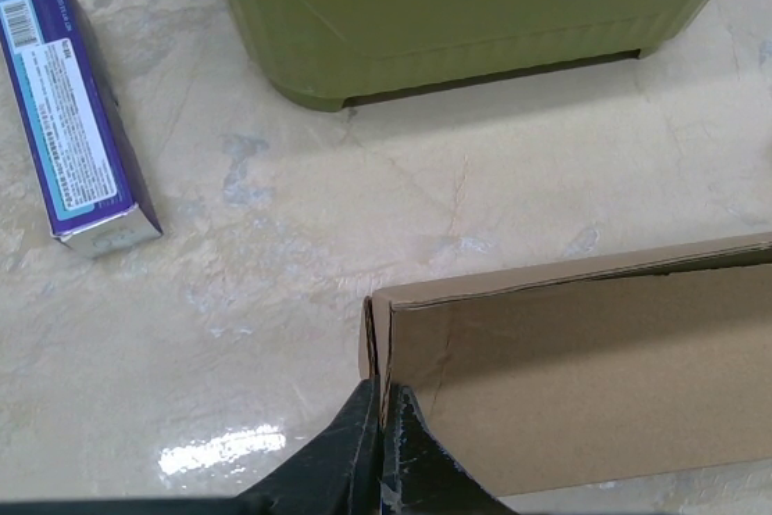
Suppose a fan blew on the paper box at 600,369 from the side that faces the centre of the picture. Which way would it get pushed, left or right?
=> right
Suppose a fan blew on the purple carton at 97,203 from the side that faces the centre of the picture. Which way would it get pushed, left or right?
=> left
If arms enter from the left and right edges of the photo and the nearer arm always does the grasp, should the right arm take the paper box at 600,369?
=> yes
